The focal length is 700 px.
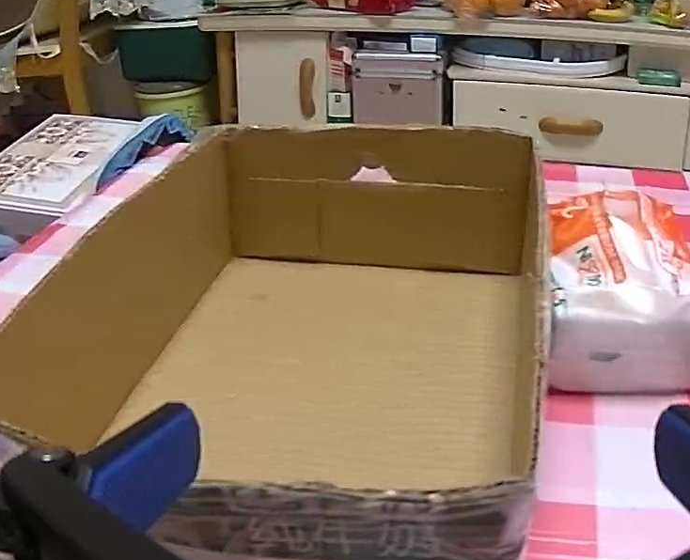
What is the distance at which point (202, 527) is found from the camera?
189mm

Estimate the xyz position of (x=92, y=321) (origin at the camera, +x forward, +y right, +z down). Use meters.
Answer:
(0.311, -0.117, 0.020)

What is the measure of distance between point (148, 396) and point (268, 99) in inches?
51.23

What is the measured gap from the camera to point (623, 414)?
32.2cm

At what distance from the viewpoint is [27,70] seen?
4.962ft

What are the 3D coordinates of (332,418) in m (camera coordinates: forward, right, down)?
(0.337, -0.007, 0.067)

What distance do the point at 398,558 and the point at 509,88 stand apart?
1.323 metres

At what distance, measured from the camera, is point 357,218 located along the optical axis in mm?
443

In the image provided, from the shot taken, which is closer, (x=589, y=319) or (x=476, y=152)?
(x=589, y=319)

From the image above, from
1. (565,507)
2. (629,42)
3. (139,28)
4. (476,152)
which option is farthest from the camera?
(139,28)

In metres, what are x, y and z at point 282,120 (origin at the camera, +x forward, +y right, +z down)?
(1.583, -0.147, -0.362)

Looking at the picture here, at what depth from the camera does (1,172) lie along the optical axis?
2.188 ft

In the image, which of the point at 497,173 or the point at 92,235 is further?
the point at 497,173

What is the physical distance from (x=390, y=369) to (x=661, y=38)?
1.206 meters

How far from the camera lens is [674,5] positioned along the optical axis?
1247mm

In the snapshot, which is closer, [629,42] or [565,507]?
[565,507]

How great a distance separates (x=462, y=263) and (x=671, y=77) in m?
1.131

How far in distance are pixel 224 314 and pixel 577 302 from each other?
0.679ft

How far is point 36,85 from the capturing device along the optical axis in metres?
1.813

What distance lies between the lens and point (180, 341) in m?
0.396

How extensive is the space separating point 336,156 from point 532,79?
106.2 centimetres

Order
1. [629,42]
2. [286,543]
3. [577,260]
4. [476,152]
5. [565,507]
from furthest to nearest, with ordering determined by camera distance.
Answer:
[629,42] → [476,152] → [577,260] → [565,507] → [286,543]

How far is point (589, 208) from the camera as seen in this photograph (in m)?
0.358
